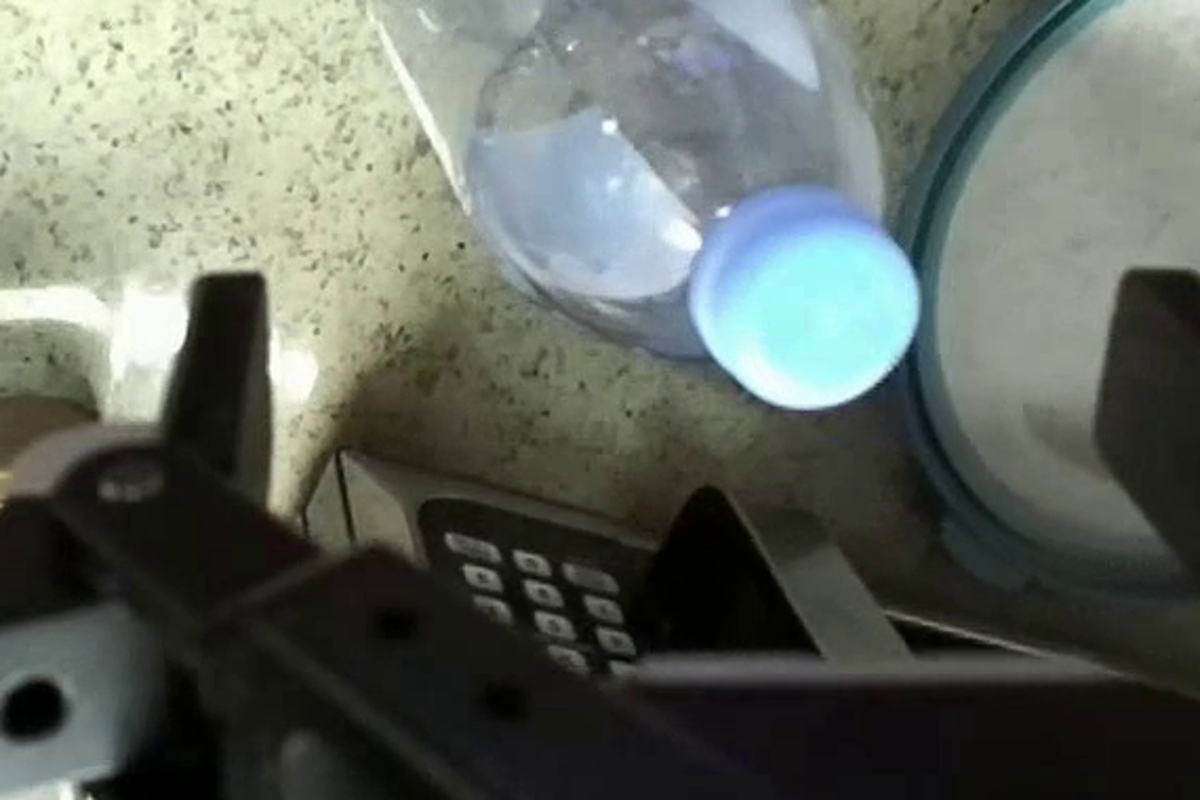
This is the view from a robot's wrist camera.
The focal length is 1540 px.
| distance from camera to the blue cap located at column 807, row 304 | 23.0cm |
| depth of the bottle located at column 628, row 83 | 27.4cm |
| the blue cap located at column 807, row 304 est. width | 3.4cm |
